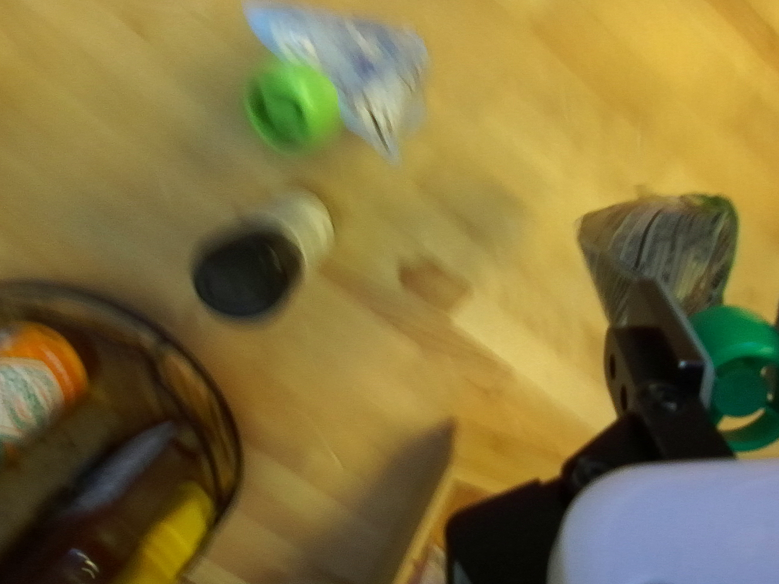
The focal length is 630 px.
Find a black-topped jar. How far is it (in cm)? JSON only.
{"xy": [247, 270], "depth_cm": 28.5}
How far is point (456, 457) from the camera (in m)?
0.400
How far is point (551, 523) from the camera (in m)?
0.099
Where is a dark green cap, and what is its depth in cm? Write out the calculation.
Location: (728, 332)
Edge pixels: (736, 307), (767, 445)
Span in the image = sqrt((767 - 736)^2 + (445 - 307)^2) = 141 px
Physical span ≈ 3.4 cm
Distance = focal length * physical span / span in the image = 630 * 3.4 / 141 = 15.2 cm
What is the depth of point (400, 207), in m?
0.384
